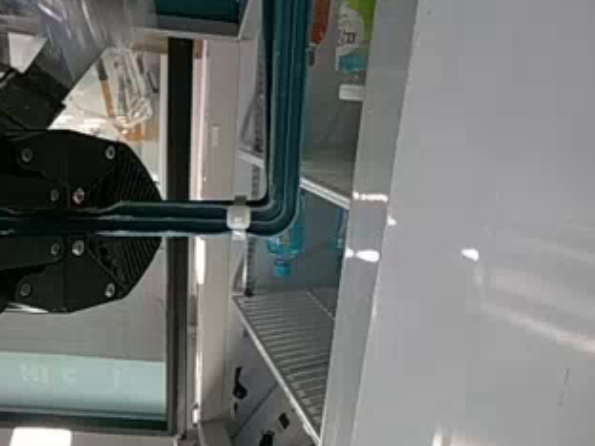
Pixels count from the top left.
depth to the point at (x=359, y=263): 0.297 m.
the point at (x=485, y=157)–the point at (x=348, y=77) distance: 0.261 m.
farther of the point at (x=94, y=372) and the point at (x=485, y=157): The point at (x=94, y=372).
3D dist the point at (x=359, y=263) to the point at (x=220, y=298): 0.616 m.
